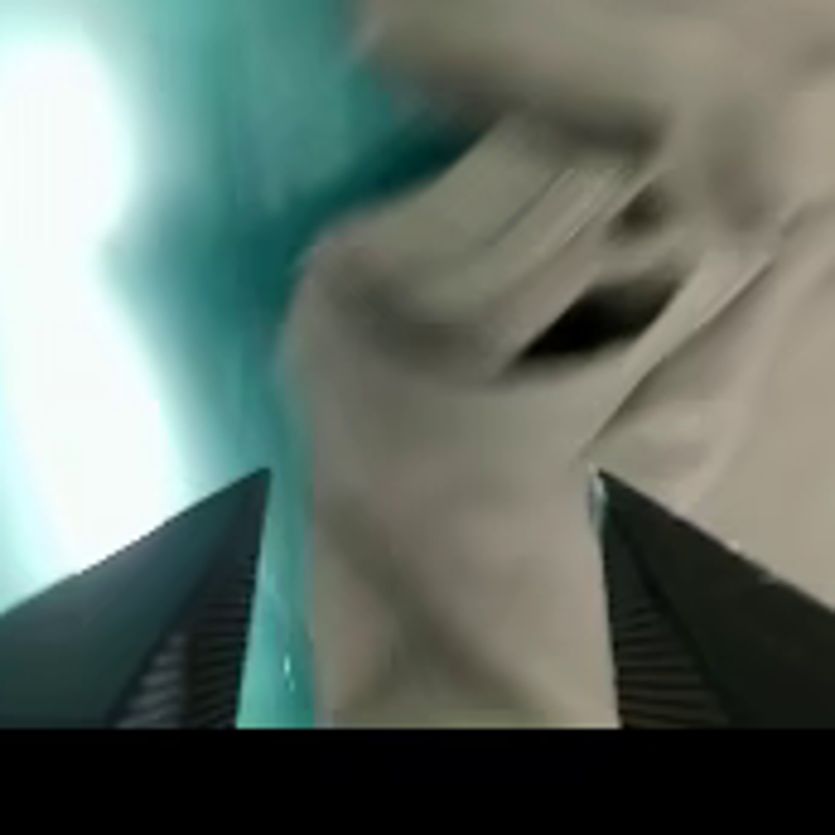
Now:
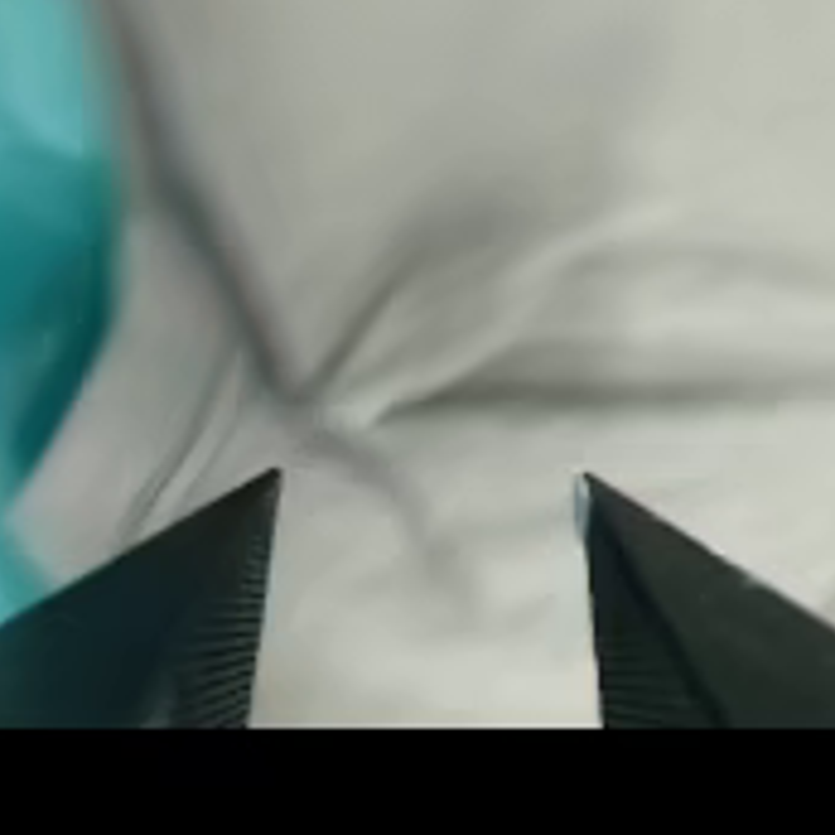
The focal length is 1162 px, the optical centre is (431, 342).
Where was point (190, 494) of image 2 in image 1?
[325, 580]
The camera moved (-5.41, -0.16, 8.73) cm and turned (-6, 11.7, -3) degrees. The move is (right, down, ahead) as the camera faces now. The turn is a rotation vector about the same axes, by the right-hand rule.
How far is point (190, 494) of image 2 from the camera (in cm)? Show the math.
In image 1: (325, 580)
Lens distortion: small
Without the rotation = (325, 580) rotated by (6, -11.7, 3) degrees = (72, 450)
Shift in x = 72 - 190 = -118 px
Pixels from centre = 72 - 431 = -359 px
Depth = (focal length * move right - pixels from centre * move ahead) / shift = (1162 * (-5.41) - (-359) * 8.73) / (-118) = (-6286.42 - (-3134.07)) / (-118) = -3152.35 / (-118) = 26.7 cm
